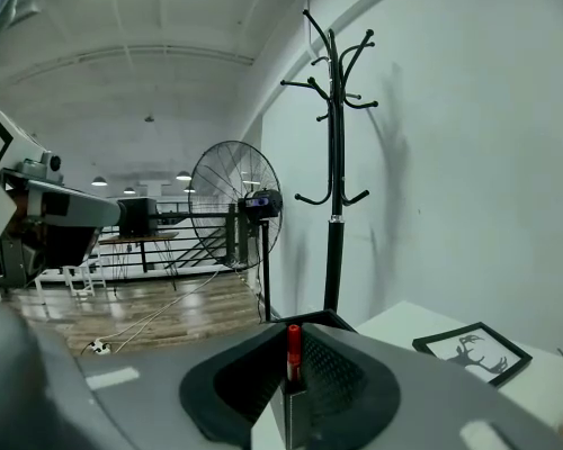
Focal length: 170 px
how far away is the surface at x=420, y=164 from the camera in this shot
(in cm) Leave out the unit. 42.7
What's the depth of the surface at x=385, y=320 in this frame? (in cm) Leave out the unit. 30.1
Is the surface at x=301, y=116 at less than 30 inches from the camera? No
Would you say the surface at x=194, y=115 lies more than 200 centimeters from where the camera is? Yes
